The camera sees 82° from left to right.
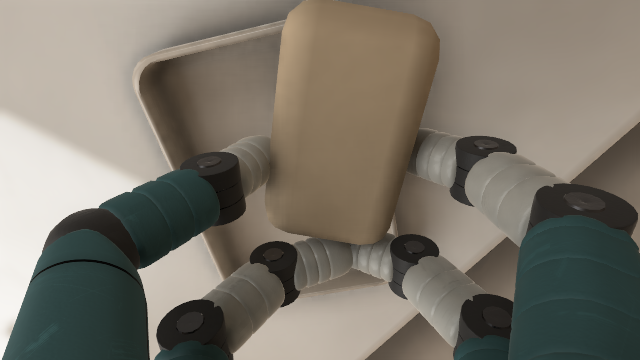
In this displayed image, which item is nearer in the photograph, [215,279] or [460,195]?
[460,195]

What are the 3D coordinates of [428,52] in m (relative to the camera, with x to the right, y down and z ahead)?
(0.028, -0.033, 0.096)

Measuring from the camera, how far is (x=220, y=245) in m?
0.18

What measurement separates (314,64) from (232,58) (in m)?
0.06

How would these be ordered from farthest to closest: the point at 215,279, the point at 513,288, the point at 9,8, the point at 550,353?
the point at 513,288
the point at 215,279
the point at 9,8
the point at 550,353

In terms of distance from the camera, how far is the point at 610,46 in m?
0.15

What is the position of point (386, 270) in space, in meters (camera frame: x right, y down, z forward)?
(0.022, 0.031, 0.124)

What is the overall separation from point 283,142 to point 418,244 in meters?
0.06

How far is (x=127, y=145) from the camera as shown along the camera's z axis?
16.9cm

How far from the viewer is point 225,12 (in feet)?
0.47

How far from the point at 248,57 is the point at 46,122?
9.7 centimetres

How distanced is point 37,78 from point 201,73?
7.0cm

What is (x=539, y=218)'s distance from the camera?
0.08m

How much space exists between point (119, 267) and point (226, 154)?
4.8 centimetres

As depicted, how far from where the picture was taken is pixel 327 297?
21.5cm

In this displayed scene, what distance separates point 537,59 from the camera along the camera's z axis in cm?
15.1

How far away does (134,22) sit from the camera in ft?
0.47

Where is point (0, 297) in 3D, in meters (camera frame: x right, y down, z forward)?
(-0.186, 0.068, 0.214)

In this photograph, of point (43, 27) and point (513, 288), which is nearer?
point (43, 27)

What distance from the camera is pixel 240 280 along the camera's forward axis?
0.11 metres

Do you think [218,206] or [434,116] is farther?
[434,116]

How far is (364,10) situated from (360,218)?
6.0 centimetres

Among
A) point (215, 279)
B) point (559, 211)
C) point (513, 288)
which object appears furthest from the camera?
point (513, 288)
